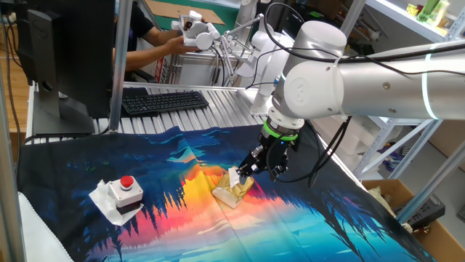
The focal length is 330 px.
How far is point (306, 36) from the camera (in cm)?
65.7
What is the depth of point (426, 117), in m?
0.437
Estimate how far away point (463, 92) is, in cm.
37.8
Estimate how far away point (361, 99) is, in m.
0.478
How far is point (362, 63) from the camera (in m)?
0.481
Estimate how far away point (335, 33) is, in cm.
63.1
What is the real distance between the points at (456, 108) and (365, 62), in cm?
13.3
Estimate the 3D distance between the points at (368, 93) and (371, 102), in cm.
1.4
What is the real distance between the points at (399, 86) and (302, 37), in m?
0.280
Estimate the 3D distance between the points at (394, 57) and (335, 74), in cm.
8.7
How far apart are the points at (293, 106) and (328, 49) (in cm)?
13.6
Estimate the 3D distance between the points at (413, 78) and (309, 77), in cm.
15.8
